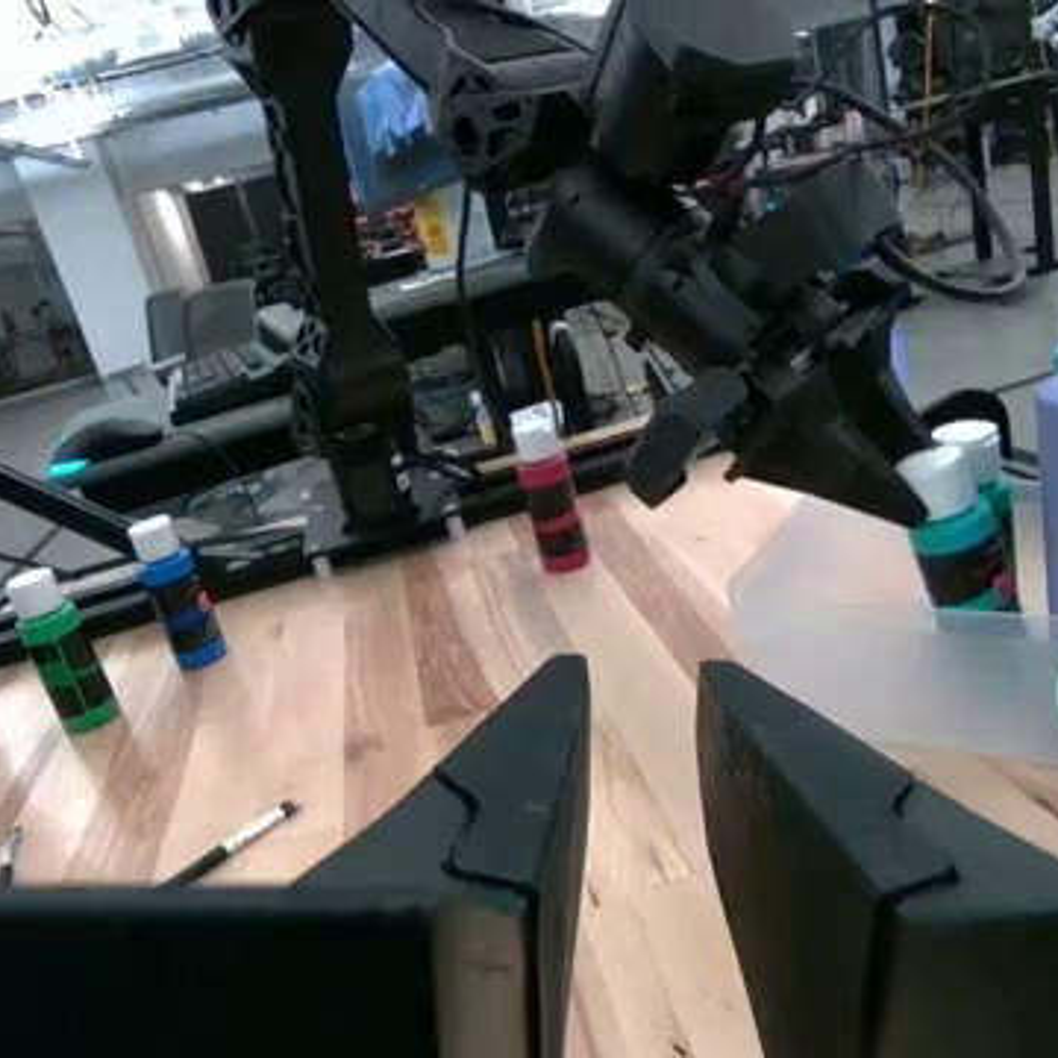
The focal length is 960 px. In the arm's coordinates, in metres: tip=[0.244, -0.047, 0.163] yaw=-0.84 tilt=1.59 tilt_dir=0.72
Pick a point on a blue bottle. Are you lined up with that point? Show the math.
Blue bottle: at (956, 539)
Going straight down, the gripper lands: below the image
Error right in the image ~ 0.129 m
Error up in the image ~ 0.267 m
Image right, in the arm's axes = (cos(yaw), sin(yaw)) = (cos(-0.84), sin(-0.84)) = (0.667, -0.745)
Image up, in the arm's axes = (-sin(yaw), cos(yaw)) = (0.745, 0.667)
Move = error right * image right + error up * image up = 0.129 * (0.667, -0.745) + 0.267 * (0.745, 0.667) = (0.285, 0.082) m
Goal = tip + move = (0.244, -0.047) + (0.285, 0.082) = (0.529, 0.035) m
Distance to move = sqrt(0.285**2 + 0.082**2) = 0.297 m
Lined up (within 0.02 m)? 0.297 >= 0.02, so no
